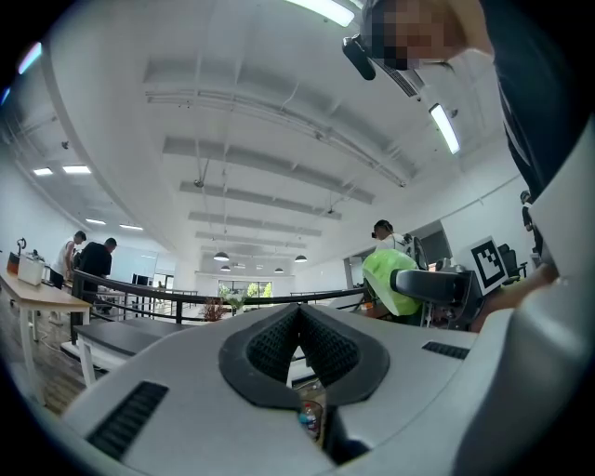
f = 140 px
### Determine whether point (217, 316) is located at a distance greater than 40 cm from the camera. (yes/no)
yes

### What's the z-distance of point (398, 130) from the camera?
around 199 cm

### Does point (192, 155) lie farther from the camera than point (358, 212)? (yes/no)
no

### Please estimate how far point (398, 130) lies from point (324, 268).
around 570 cm

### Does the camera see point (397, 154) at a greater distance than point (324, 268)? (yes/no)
no

